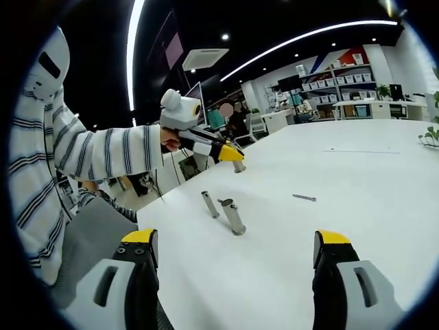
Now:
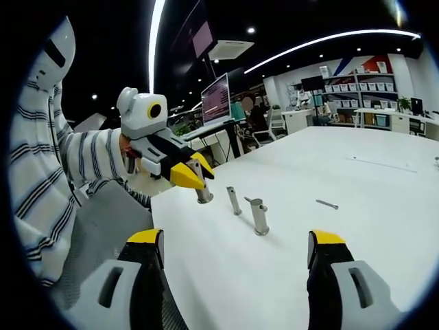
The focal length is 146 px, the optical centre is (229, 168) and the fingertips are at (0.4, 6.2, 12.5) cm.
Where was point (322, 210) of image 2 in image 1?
[300, 204]
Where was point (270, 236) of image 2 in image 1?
[247, 235]
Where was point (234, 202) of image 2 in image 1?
[210, 206]
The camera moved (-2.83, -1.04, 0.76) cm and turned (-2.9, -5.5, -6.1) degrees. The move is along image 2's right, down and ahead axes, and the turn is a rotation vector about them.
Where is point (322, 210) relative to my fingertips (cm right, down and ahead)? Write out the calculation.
Same point in image 1: (300, 204)
Lens distortion: too large to triangulate
Depth by eye ≈ 22.7 cm
Right of the camera ≈ 17.7 cm
Down from the camera ≈ 7.9 cm
From the fingertips = (right, down, depth) − fingertips = (17.7, 7.9, 22.7) − (0.4, 6.2, 12.5) = (17.3, 1.7, 10.2) cm
Between the fingers? no
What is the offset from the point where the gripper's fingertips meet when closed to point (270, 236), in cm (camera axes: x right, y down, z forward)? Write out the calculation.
Same point in image 1: (247, 235)
Lens distortion: too large to triangulate
Depth by eye ≈ 21.8 cm
Right of the camera ≈ 6.9 cm
Down from the camera ≈ 11.2 cm
From the fingertips = (right, down, depth) − fingertips = (6.9, 11.2, 21.8) − (0.4, 6.2, 12.5) = (6.5, 5.0, 9.3) cm
Between the fingers? no
